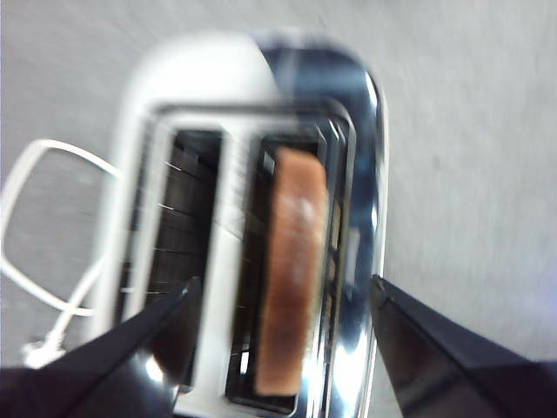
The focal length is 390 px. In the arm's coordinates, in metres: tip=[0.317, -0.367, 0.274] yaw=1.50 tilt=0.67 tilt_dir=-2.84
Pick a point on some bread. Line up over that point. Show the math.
Bread: at (291, 261)
Going straight down, the gripper lands at: (321, 297)
Offset right in the image: about -0.014 m
Offset up in the image: about 0.017 m
Image right, in the arm's axes = (cos(yaw), sin(yaw)) = (cos(1.50), sin(1.50)) = (0.071, 0.997)
Image up, in the arm's axes = (-sin(yaw), cos(yaw)) = (-0.997, 0.071)
Move = offset right * image right + offset up * image up = -0.014 * (0.071, 0.997) + 0.017 * (-0.997, 0.071) = (-0.018, -0.013) m
Target = tip + move = (0.317, -0.367) + (-0.018, -0.013) = (0.299, -0.380) m
Distance to move = sqrt((-0.018)^2 + (-0.013)^2) = 0.022 m
Lined up already (within 0.02 m)? 0.022 >= 0.02, so no
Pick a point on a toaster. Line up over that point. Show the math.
Toaster: at (191, 87)
Going straight down, the gripper lands at: (321, 297)
Offset right in the image: about -0.076 m
Offset up in the image: about 0.125 m
Image right, in the arm's axes = (cos(yaw), sin(yaw)) = (cos(1.50), sin(1.50)) = (0.071, 0.997)
Image up, in the arm's axes = (-sin(yaw), cos(yaw)) = (-0.997, 0.071)
Move = offset right * image right + offset up * image up = -0.076 * (0.071, 0.997) + 0.125 * (-0.997, 0.071) = (-0.130, -0.067) m
Target = tip + move = (0.317, -0.367) + (-0.130, -0.067) = (0.187, -0.434) m
Distance to move = sqrt((-0.130)^2 + (-0.067)^2) = 0.146 m
Lined up already (within 0.02 m)? 0.146 >= 0.02, so no
